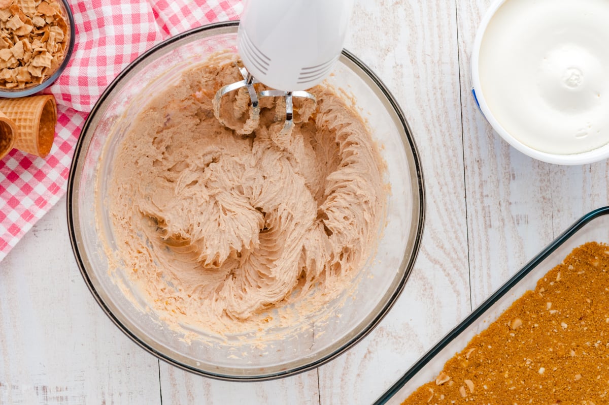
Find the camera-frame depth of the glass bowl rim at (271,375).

0.556 meters

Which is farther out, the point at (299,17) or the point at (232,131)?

The point at (232,131)

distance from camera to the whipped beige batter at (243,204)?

0.580 meters

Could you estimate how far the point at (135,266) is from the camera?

0.576 meters

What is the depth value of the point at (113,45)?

0.588 meters

